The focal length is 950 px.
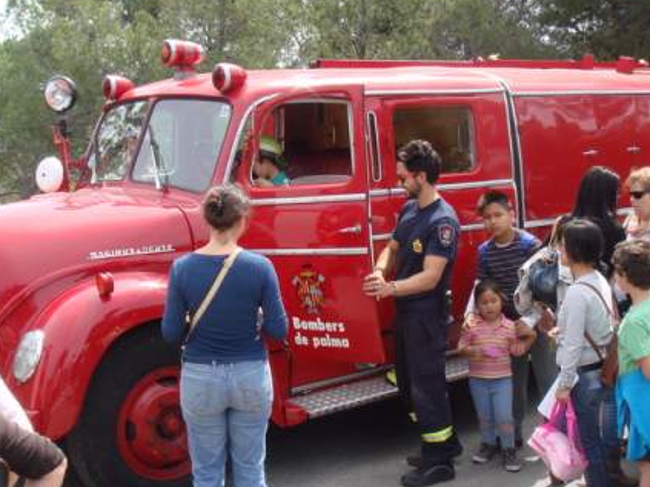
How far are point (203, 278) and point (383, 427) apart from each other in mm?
2977

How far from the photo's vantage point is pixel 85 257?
522 centimetres

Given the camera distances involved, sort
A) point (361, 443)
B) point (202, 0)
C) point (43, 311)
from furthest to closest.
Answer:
point (202, 0)
point (361, 443)
point (43, 311)

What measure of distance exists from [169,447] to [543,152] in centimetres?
329

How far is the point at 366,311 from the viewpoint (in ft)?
17.8

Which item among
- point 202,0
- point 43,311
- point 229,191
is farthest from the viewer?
point 202,0

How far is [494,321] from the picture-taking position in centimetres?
576

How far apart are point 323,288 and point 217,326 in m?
1.46

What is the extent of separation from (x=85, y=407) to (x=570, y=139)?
12.9 ft

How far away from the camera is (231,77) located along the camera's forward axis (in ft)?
18.6

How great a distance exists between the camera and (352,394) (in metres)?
5.76

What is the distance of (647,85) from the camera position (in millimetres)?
7740

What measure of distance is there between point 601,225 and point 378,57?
33.5 ft

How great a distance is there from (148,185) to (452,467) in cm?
253

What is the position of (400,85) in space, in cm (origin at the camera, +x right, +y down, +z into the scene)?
(47, -98, 593)

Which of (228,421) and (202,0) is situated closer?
(228,421)

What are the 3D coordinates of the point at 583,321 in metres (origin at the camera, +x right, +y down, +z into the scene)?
(1.24, 0.38, 4.61)

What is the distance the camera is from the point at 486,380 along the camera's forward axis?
5.73m

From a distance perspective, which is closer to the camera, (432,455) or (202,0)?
(432,455)

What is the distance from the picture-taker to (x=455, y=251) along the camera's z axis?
5315 millimetres

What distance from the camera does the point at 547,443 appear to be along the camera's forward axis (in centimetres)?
486

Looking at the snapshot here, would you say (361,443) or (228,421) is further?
(361,443)

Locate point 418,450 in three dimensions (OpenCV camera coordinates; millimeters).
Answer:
(606, 1341, 6160)
